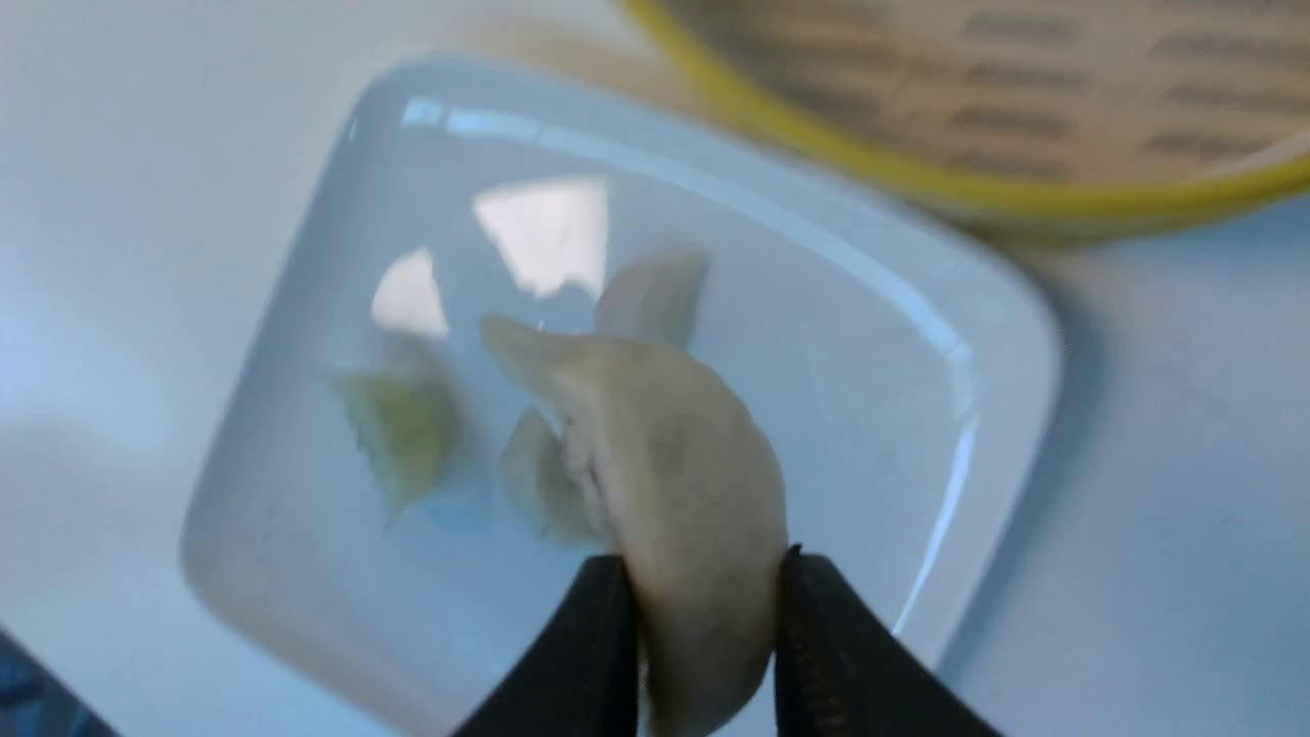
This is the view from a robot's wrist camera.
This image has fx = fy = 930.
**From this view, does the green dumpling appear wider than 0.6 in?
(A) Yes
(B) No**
A

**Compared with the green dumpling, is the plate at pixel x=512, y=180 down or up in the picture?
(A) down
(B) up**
B

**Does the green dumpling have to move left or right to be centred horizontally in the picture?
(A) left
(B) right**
B

